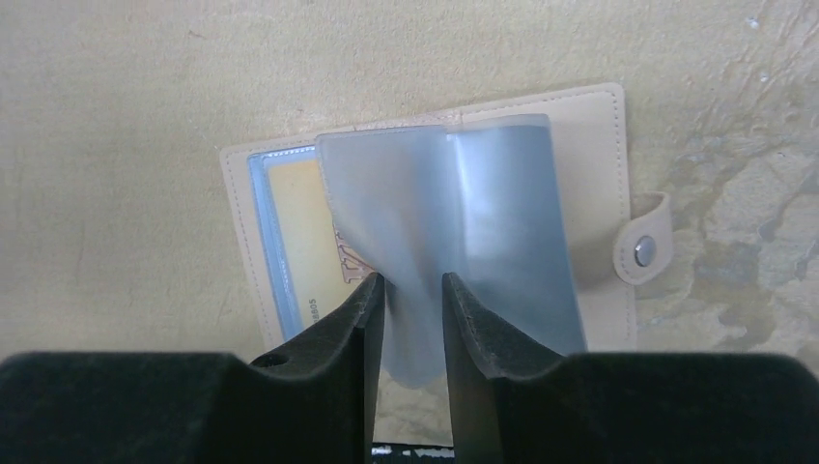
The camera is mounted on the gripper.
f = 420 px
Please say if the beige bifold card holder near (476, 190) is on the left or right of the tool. Right.
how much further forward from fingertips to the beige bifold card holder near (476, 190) About 32 millimeters.
